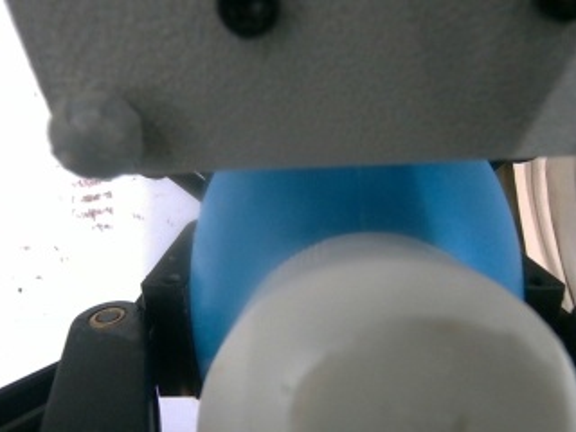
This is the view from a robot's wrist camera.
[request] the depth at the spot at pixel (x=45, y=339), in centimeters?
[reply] 29.3 centimeters
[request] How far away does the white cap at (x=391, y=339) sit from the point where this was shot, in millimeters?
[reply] 58 millimeters
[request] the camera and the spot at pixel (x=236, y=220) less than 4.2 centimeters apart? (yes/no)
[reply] No
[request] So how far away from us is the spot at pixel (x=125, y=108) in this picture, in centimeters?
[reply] 5.2 centimeters
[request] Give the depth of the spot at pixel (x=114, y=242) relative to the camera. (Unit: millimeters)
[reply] 288 millimeters
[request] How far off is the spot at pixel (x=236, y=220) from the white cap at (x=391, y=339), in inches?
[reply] 1.8 inches
